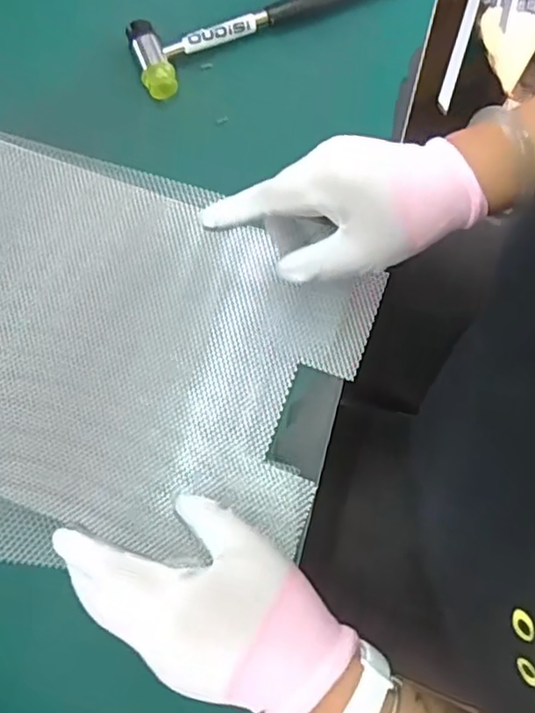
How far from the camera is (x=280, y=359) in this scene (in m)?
0.469

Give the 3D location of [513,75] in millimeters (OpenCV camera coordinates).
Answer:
(352, -402, 880)

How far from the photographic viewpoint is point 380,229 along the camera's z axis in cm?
37.9

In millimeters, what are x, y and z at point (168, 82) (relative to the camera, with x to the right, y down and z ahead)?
(-77, -215, 486)

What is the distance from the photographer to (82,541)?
35.2 centimetres

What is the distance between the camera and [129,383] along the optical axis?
1.492ft

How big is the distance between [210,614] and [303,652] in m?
0.053

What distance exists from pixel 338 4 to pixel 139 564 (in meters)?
0.446

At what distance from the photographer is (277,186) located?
36.8cm

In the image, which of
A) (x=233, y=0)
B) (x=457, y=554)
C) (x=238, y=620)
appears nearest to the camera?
(x=457, y=554)

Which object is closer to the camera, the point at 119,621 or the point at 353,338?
the point at 119,621

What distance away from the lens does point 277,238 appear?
1.394ft

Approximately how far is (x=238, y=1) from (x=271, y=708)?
530 millimetres

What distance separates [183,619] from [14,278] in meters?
0.245

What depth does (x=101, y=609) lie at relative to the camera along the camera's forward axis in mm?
343

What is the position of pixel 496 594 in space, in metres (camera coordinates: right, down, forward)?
(0.094, 0.097, 0.269)

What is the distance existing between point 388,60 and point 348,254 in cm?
25.1

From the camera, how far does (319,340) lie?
1.537 ft

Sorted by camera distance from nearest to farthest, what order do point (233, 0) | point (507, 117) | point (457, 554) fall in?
point (457, 554) < point (507, 117) < point (233, 0)

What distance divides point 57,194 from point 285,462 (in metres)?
0.243

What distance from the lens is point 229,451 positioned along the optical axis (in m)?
0.462

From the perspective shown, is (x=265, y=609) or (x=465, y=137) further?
(x=465, y=137)

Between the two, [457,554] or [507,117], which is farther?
[507,117]
